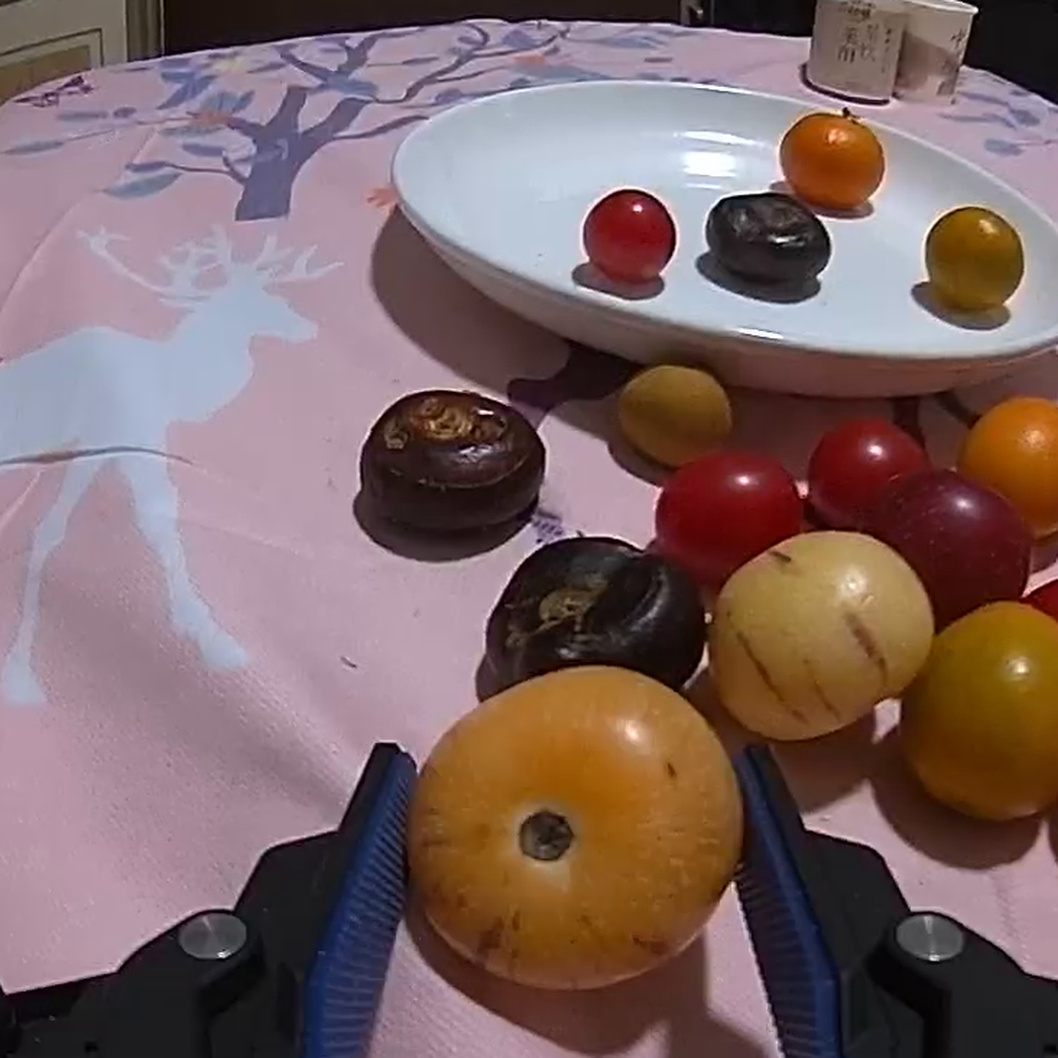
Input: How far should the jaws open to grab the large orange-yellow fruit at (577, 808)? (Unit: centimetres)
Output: 4.4 cm
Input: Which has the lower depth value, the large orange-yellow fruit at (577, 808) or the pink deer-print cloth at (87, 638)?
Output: the large orange-yellow fruit
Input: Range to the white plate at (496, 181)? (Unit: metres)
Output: 0.329 m
